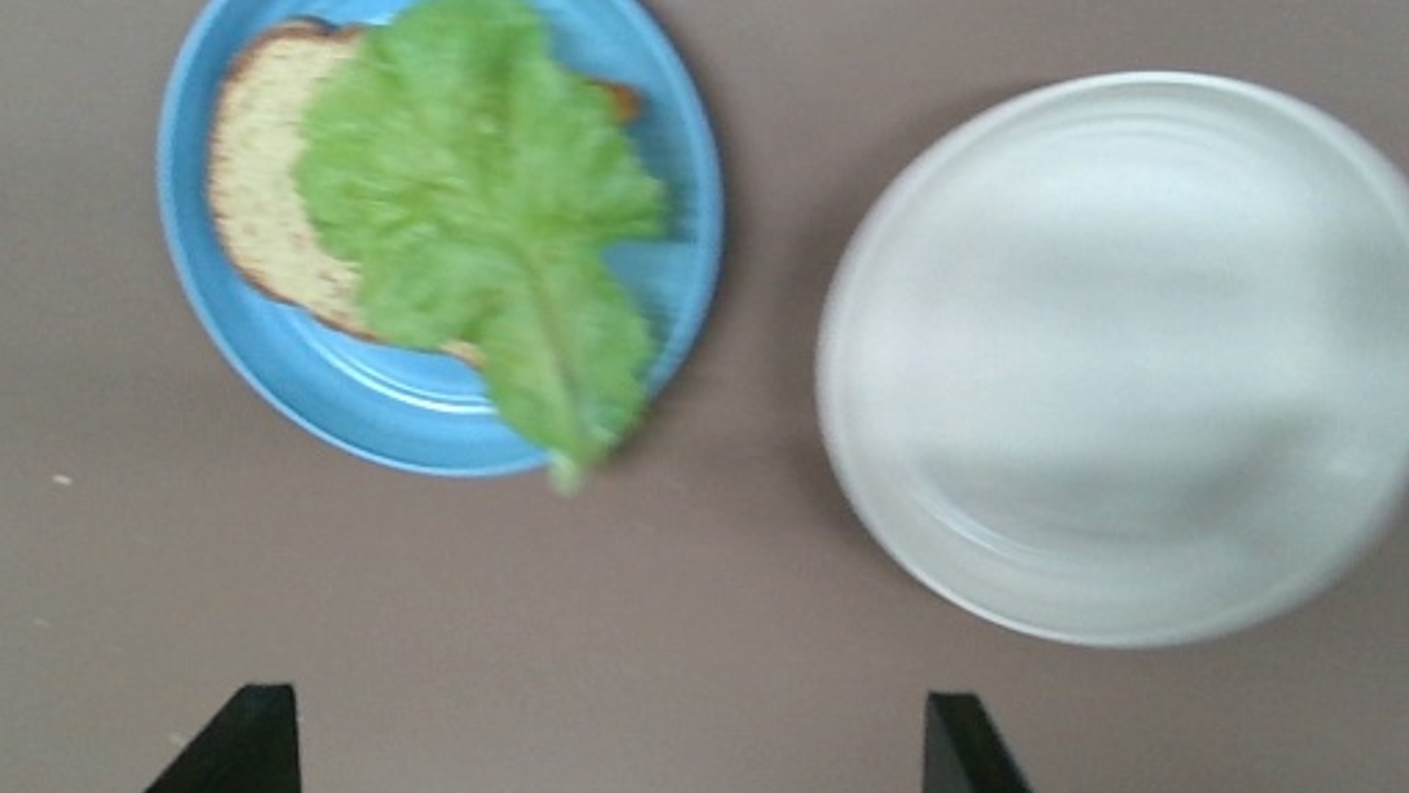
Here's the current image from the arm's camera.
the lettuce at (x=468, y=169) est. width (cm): 10.5
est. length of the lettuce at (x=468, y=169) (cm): 15.0
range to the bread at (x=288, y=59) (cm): 36.0
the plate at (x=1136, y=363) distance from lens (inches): 14.5
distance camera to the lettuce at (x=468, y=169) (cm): 35.4
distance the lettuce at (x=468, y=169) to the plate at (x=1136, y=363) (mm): 238
